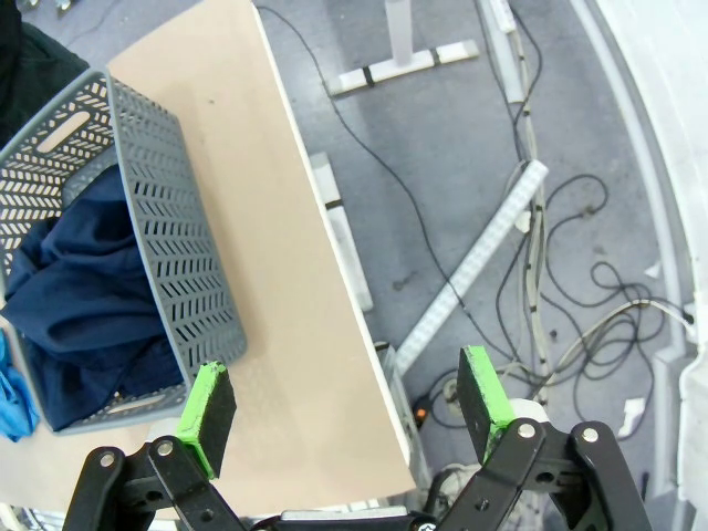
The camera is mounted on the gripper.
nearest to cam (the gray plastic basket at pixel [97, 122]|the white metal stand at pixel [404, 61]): the gray plastic basket
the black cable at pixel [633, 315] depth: 44.6 inches
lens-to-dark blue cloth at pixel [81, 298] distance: 11.1 inches
